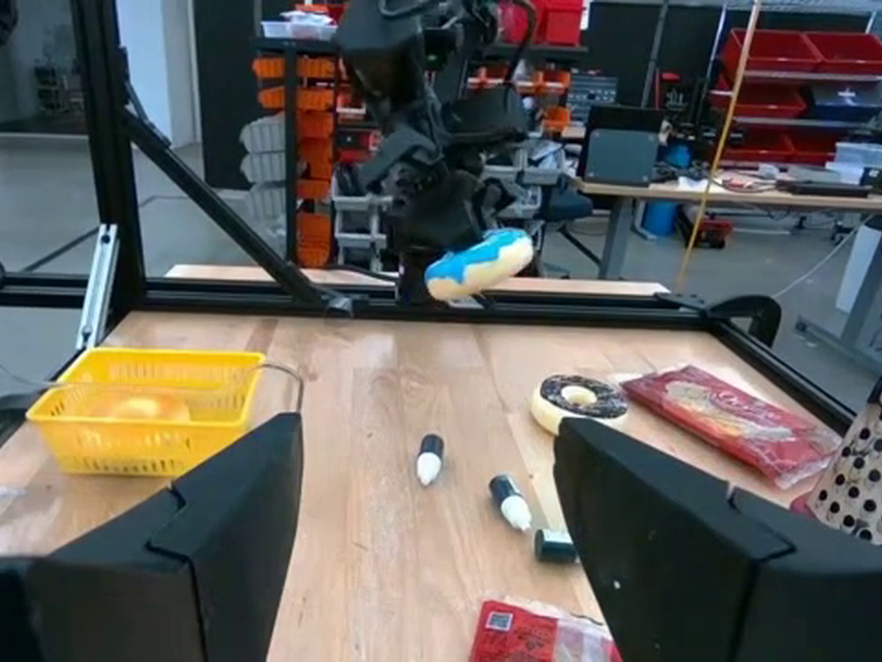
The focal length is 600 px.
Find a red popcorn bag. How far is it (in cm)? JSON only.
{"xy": [789, 447], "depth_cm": 48.1}
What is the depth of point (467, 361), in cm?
63.8
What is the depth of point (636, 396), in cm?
56.9
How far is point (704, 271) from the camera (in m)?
3.47
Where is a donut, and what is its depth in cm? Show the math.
Pixel: (568, 396)
Edges: (531, 409), (617, 390)
Apparent span = √((617 - 531)² + (409 - 390)²) = 88 px
Real span ≈ 8.1 cm
Depth = focal length · real span / apparent span = 600 · 8.1 / 88 = 55.2 cm
